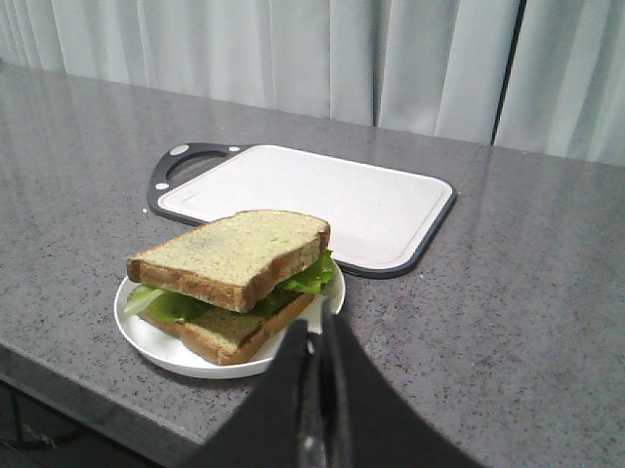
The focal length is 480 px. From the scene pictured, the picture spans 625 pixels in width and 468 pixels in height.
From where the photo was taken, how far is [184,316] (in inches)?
14.05

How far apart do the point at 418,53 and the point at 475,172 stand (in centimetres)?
21.9

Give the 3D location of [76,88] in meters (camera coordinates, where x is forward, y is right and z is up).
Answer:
(1.014, -0.487, 0.281)

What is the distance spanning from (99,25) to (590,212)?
97.2 centimetres

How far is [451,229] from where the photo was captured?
1.710 feet

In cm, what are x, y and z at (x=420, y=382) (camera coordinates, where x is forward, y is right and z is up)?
(33.5, 7.7, -11.1)

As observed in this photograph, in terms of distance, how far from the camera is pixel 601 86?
662 millimetres

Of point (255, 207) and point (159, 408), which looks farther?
point (255, 207)

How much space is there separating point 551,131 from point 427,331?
1.579 ft

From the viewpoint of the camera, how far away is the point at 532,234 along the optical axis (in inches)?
20.27

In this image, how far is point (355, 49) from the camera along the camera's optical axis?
77.8 cm

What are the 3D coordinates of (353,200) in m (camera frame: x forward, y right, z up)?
(0.567, 0.051, 0.026)

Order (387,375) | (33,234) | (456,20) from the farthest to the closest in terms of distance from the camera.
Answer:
1. (456,20)
2. (33,234)
3. (387,375)

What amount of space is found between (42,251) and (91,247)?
0.044m

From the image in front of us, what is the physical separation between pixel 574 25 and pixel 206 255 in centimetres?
59.2

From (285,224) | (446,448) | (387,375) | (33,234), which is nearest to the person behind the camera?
(446,448)

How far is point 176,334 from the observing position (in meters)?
0.362

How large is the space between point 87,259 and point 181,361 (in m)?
0.179

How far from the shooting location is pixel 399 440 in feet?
0.217

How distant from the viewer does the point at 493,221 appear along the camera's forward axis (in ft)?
1.764

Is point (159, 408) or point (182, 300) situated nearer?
point (159, 408)

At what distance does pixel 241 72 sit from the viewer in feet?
2.963

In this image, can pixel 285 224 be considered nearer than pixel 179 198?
Yes
